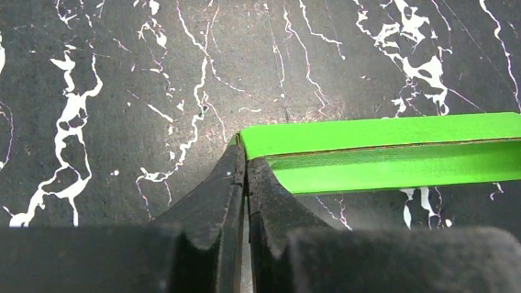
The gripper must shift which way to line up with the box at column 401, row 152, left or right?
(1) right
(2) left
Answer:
(1) right
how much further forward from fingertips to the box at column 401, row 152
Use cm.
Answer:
0.5 cm.
